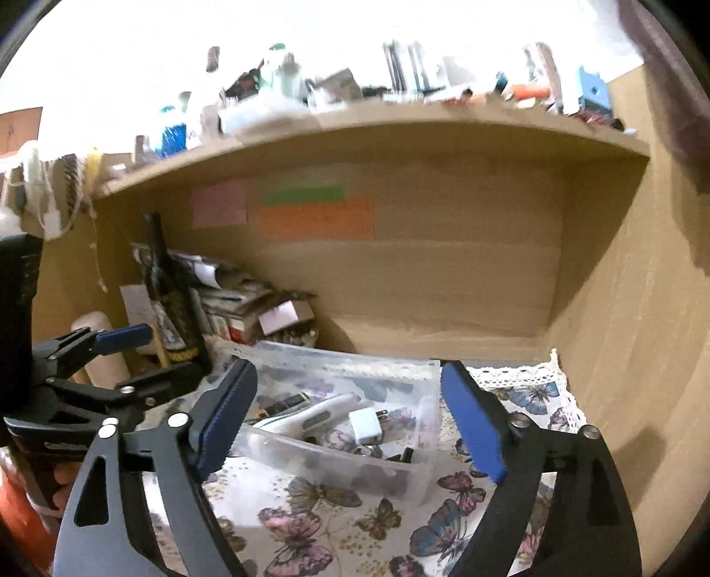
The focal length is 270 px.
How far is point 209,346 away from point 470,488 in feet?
1.477

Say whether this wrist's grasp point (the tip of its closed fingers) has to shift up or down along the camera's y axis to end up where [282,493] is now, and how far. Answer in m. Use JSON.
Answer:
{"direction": "down", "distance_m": 0.171}

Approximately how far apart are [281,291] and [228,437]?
39.6cm

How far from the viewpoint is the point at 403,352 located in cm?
48.6

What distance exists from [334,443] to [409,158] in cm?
40.1

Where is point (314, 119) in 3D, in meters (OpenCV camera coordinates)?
(-0.028, -0.142, 0.189)

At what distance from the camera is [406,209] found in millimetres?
401

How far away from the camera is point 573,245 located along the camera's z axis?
296mm

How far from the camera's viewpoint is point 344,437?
0.301 m

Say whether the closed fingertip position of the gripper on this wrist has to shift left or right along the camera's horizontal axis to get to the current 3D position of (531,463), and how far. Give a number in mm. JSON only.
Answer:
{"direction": "right", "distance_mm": 49}

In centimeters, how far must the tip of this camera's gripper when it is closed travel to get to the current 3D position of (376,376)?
29.8

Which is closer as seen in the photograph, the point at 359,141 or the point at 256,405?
the point at 359,141

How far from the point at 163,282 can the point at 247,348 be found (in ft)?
0.577

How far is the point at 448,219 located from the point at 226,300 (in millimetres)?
376

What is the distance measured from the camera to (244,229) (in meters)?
0.486

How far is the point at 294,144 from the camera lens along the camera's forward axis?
237 millimetres

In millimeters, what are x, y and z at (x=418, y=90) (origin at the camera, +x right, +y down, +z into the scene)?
(98, -287, 297)

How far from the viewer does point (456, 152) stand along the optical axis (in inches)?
12.01

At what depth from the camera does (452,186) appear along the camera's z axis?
0.368 meters

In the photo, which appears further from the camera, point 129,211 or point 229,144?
point 129,211

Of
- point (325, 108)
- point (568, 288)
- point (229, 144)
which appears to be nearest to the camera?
point (325, 108)

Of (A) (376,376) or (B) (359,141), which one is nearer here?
(B) (359,141)

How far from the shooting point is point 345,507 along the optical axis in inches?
8.23

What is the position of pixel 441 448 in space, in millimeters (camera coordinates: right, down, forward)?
(109, 180, 269)

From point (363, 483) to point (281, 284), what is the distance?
38.0 centimetres

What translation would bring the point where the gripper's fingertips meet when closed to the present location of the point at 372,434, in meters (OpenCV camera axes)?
(0.025, 0.117, 0.142)

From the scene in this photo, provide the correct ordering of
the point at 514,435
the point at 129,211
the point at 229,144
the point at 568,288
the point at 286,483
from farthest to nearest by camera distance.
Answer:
1. the point at 129,211
2. the point at 568,288
3. the point at 286,483
4. the point at 229,144
5. the point at 514,435
